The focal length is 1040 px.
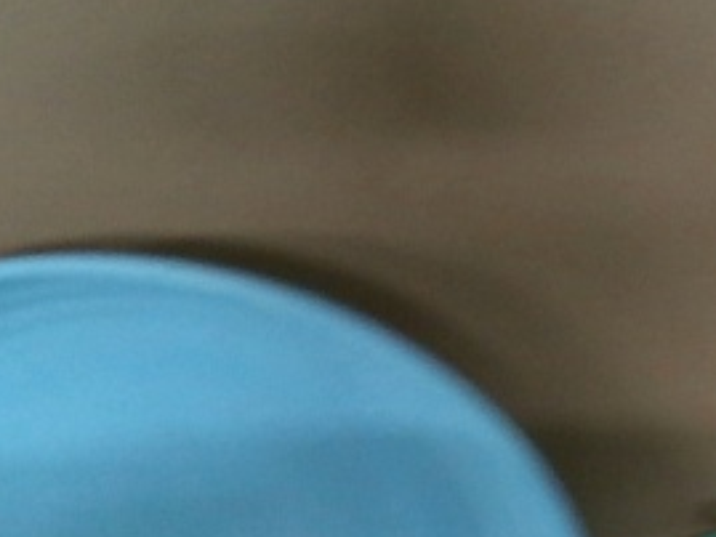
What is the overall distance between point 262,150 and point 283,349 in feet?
0.134

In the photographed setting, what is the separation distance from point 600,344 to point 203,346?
0.275 feet

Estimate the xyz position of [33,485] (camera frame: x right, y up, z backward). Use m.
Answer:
(-0.071, -0.049, -0.242)

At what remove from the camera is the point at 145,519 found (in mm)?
243

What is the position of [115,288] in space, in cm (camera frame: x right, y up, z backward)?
(-4.7, -0.5, -21.7)

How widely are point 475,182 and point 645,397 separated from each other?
0.063 meters

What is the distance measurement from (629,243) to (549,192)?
0.79 inches

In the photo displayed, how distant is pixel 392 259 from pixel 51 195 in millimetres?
68

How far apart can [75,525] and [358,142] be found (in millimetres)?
110

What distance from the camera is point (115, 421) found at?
233 mm

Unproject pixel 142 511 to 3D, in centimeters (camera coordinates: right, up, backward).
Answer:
(-4.8, -5.5, -24.2)

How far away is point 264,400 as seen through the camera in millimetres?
227

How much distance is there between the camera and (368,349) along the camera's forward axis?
21.0 cm

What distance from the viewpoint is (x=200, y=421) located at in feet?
0.759

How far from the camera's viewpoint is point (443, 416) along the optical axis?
0.705 ft

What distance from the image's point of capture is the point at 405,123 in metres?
0.207

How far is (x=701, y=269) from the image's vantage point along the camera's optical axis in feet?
0.694

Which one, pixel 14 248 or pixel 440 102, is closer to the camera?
pixel 440 102

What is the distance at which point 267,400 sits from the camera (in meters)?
0.227
